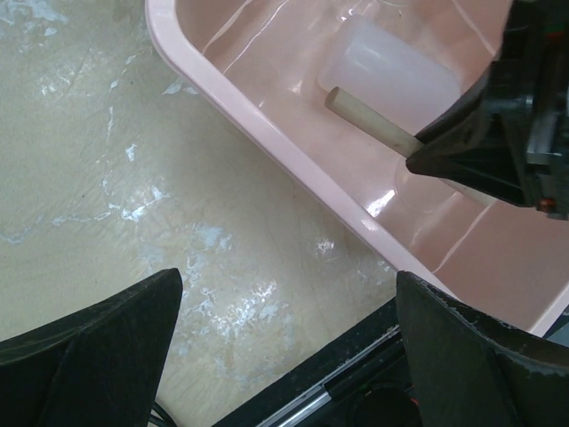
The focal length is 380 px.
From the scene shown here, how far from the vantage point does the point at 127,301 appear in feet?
0.355

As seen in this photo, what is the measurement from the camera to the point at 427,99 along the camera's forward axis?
11.53 inches

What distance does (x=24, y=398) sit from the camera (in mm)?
67

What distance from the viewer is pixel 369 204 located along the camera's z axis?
346mm

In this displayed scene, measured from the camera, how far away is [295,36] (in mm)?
313

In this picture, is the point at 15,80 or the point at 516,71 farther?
the point at 15,80

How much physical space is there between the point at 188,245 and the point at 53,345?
9.77 inches

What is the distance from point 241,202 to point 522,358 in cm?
27.5

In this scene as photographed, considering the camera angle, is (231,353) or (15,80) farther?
(231,353)

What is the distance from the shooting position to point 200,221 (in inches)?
12.74

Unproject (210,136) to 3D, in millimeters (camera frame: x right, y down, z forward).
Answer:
(-60, -62, 315)

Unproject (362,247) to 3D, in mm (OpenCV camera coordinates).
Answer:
(73, 32, 355)

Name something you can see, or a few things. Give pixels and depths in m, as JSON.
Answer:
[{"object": "stick", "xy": [369, 124], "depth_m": 0.236}]

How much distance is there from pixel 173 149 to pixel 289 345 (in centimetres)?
20.2

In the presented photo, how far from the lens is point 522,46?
0.148 metres

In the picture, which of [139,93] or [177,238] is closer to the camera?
[139,93]

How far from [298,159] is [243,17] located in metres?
0.179

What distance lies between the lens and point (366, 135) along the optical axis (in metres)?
0.335
